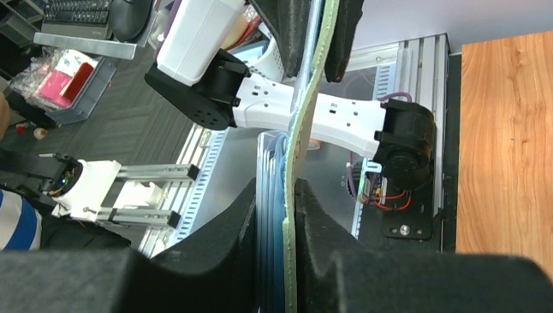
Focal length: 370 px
From the viewpoint of this photo, pixel x=268, y=81 is 48 cm away.
Pixel x=250, y=144 and pixel x=238, y=81 sit about 31 cm from each other.
The estimated depth of pixel x=427, y=137 from the camera is 45 cm.
Pixel x=268, y=81 and pixel x=427, y=137 sit about 21 cm from each other.
When pixel x=238, y=81 and pixel x=250, y=144 are compared by distance to the camera, the closer is pixel x=238, y=81.
In camera coordinates, pixel x=108, y=113 has a depth of 312 cm.
From where the picture was taken, pixel x=68, y=111 is about 326 cm away.
Along the camera's viewing axis, pixel x=20, y=11 is 413 cm out.
